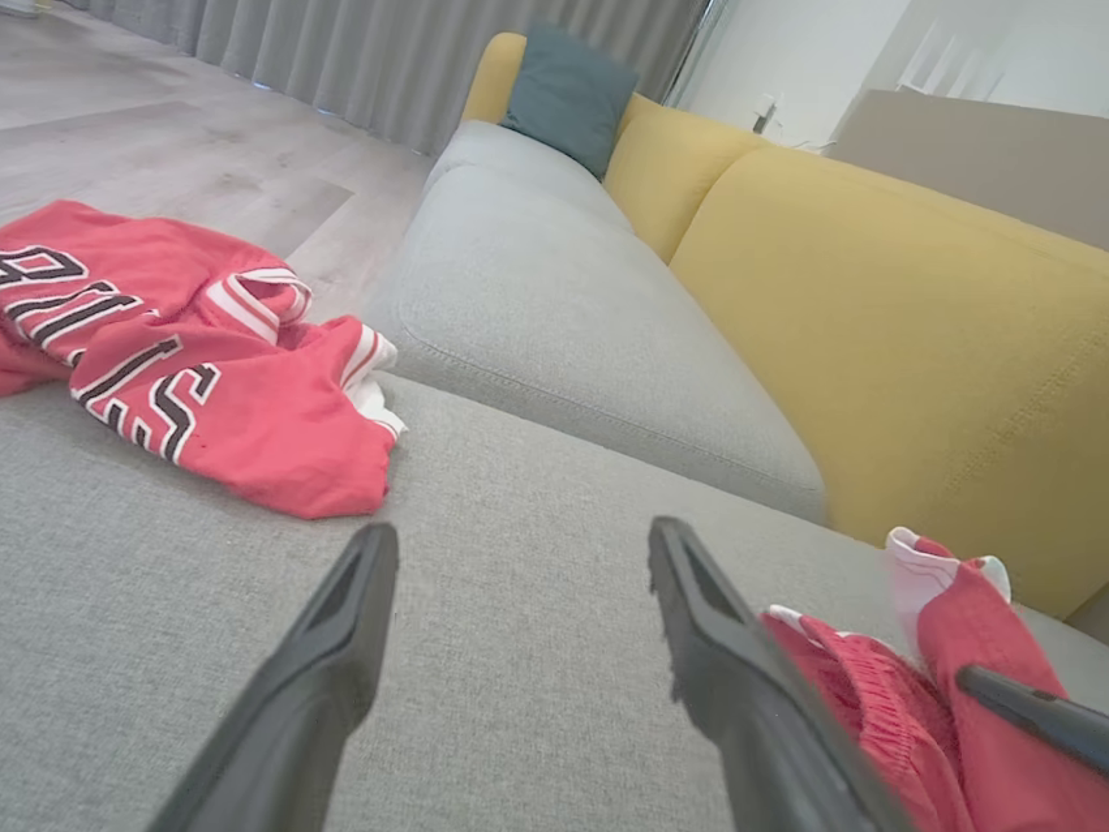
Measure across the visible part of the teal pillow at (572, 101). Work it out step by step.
Actual size ~ 43.7 cm
Edge pixels: (518, 71), (616, 125)
Apparent size = sqrt((616 - 518)**2 + (125 - 71)**2) = 112 px
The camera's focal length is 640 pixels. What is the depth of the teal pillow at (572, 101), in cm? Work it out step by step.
Distance from the camera = focal length * actual size / apparent size = 640 * 43.7 / 112 = 249.7 cm
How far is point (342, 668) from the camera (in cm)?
7.7
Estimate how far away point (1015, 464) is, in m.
0.632
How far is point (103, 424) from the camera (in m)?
0.283
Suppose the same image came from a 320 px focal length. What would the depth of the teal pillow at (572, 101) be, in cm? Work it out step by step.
Distance from the camera = focal length * actual size / apparent size = 320 * 43.7 / 112 = 124.9 cm
